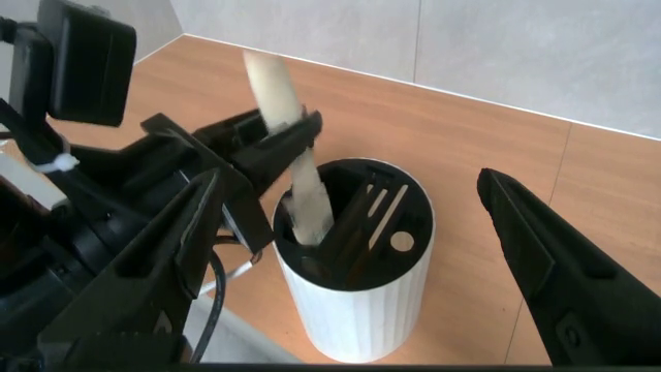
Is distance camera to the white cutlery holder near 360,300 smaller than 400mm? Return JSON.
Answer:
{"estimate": true}
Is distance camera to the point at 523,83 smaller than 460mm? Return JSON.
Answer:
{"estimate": false}
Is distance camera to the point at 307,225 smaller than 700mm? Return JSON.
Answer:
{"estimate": true}
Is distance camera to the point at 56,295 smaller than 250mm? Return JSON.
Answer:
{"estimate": true}
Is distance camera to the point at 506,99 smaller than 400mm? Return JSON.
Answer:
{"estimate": false}
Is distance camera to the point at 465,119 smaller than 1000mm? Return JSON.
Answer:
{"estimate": true}
